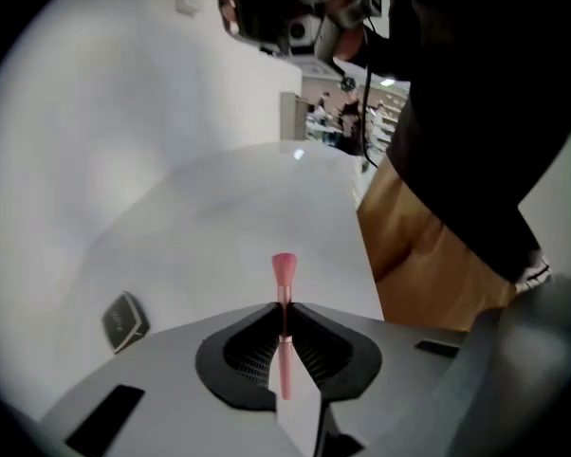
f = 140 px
1. Compute the depth of the spot at (167, 247) in camera coordinates.
Estimated at 23.7 centimetres.
2. Compute the depth of the spot at (163, 248) in camera coordinates.
Estimated at 23.5 centimetres.
3. Compute the depth of the spot at (155, 274) in camera coordinates.
Estimated at 19.9 centimetres.
4. Compute the depth of the spot at (246, 125) in camera coordinates.
Estimated at 68.8 centimetres.
5. Compute the depth of the spot at (196, 112) in camera coordinates.
Estimated at 38.4 centimetres.
